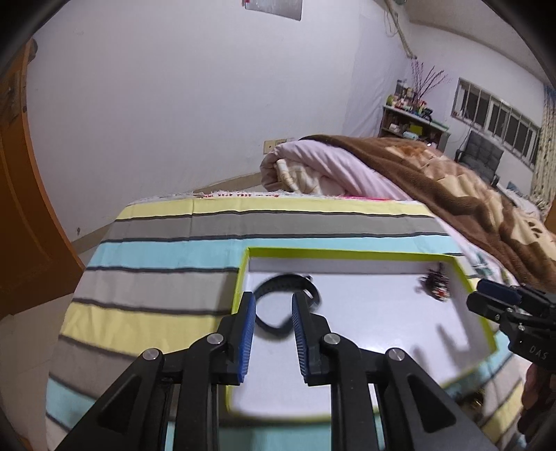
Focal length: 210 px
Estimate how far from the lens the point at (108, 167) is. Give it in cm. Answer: 77.8 cm.
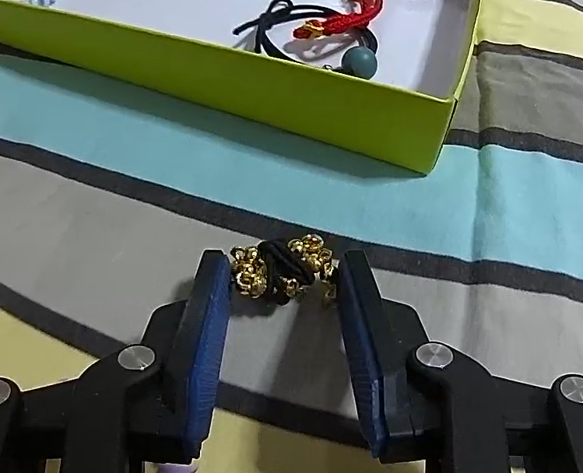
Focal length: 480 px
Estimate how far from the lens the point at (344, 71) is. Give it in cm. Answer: 16.6 cm.
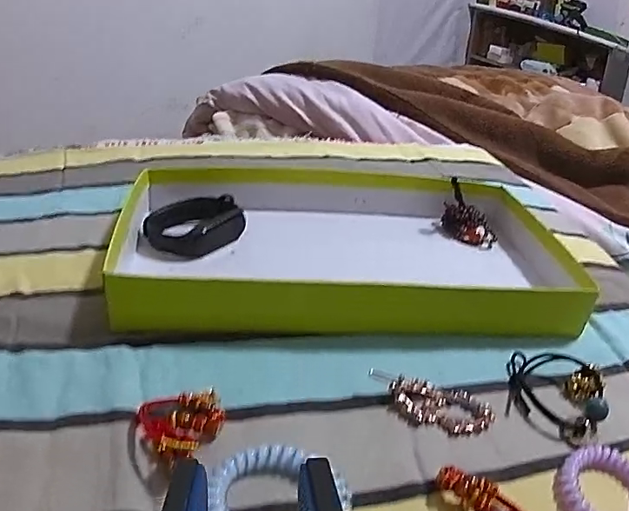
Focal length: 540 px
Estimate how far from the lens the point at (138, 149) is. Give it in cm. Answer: 49.1 cm.
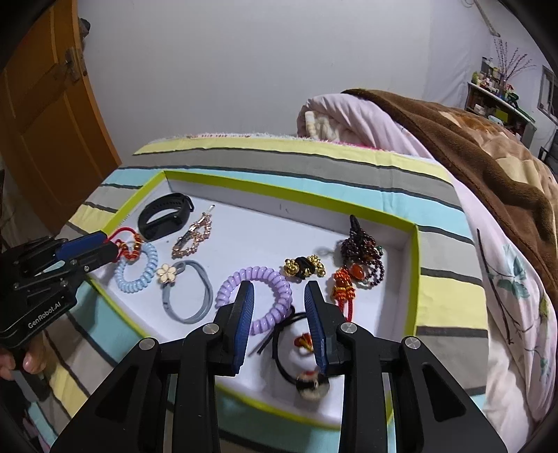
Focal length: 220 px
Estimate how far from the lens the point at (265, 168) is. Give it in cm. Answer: 26.4 cm.
